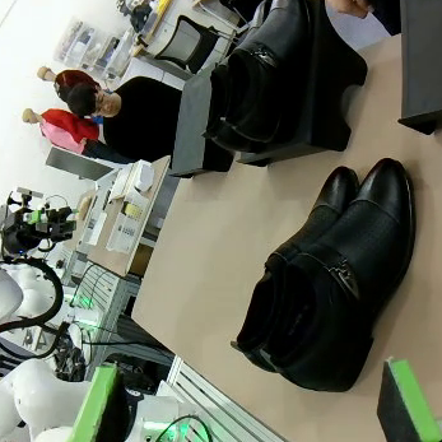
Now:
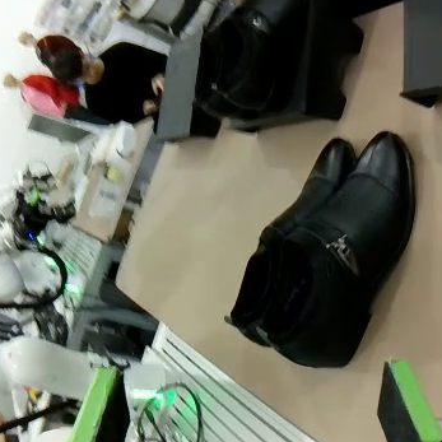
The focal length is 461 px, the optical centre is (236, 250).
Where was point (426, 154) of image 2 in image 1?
[425, 180]
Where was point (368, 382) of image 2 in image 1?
[371, 405]
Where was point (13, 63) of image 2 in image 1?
[32, 97]
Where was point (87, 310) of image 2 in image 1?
[104, 344]
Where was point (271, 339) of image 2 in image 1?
[275, 361]
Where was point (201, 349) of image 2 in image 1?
[211, 378]
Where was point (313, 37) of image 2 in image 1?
[318, 70]
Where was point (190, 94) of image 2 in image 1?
[202, 128]
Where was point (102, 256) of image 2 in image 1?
[119, 291]
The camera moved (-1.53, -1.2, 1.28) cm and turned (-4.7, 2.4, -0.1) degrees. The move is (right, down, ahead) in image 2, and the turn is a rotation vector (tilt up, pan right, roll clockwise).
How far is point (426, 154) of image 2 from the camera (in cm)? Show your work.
Match in image 1: (425, 180)
Lens distortion: too large to triangulate
Depth ≈ 47.0 cm
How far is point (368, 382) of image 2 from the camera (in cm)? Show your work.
Match in image 1: (371, 405)
Lens distortion: too large to triangulate
Depth ≈ 44.1 cm
